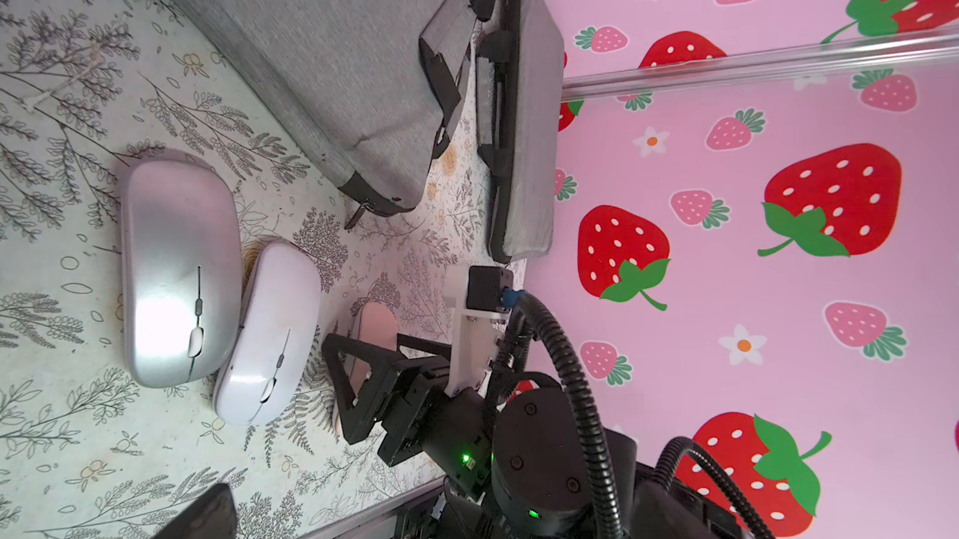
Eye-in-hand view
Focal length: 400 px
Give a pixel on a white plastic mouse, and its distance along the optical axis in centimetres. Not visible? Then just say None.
(267, 333), 24.9 centimeters
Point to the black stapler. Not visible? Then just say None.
None
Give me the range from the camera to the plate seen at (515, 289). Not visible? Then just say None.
None
